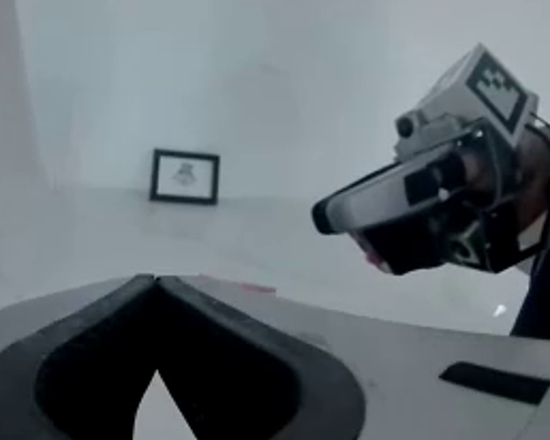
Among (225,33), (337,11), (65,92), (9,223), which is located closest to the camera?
(9,223)

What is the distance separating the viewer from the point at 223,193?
77.8 centimetres

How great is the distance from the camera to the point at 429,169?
23.0cm

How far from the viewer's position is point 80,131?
565 millimetres

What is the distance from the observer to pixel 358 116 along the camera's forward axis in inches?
34.08

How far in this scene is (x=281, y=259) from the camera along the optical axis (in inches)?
23.91

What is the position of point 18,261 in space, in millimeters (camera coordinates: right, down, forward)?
(-340, 82, 366)

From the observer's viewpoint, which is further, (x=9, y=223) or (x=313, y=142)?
(x=313, y=142)

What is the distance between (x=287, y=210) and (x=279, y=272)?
275 mm

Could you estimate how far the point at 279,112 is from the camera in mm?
755

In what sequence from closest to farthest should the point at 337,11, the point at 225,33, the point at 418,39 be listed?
the point at 225,33, the point at 337,11, the point at 418,39

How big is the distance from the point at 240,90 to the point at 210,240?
13.39 inches

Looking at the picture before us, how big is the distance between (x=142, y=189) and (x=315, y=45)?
1.752 ft

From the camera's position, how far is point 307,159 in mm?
843

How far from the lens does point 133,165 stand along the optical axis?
2.138ft

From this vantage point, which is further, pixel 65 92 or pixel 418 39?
pixel 418 39

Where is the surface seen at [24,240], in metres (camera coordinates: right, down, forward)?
(-0.370, 0.055, 0.407)

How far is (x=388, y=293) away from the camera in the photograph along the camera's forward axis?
590mm

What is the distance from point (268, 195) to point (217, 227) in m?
0.223

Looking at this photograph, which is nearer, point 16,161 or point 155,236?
point 16,161

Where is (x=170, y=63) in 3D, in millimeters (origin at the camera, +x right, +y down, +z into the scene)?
(-203, -322, 591)

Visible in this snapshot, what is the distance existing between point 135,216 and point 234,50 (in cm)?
41.7

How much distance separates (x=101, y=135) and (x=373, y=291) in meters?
0.591
